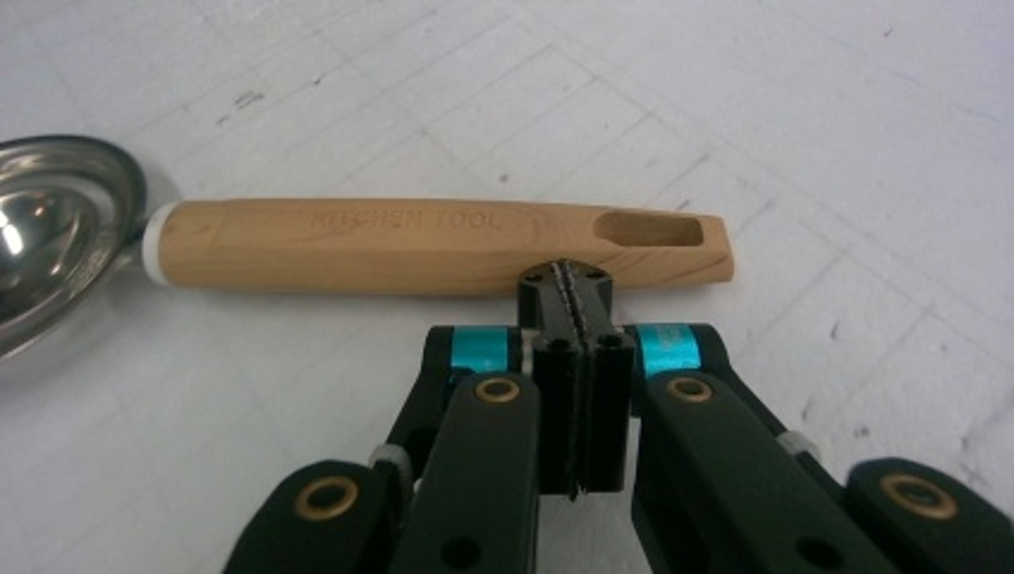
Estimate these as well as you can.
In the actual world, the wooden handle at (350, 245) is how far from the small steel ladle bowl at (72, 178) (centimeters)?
roughly 8.8 cm
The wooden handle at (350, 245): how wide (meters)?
My estimate is 0.019 m.
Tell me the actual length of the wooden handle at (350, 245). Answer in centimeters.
My estimate is 12.2 cm.
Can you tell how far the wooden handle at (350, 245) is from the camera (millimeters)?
107 mm or so.
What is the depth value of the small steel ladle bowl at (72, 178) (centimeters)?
It's roughly 13.5 cm from the lens.
